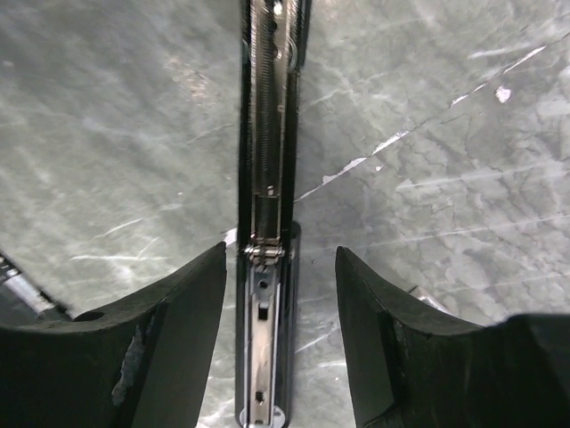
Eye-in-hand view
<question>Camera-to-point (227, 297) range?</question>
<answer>~19.7 centimeters</answer>
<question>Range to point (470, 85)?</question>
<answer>~15.1 centimeters</answer>
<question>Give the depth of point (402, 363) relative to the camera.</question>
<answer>~6.0 centimeters</answer>
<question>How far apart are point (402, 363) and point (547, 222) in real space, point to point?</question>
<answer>~15.9 centimeters</answer>
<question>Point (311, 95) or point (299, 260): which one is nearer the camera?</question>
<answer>Point (311, 95)</answer>
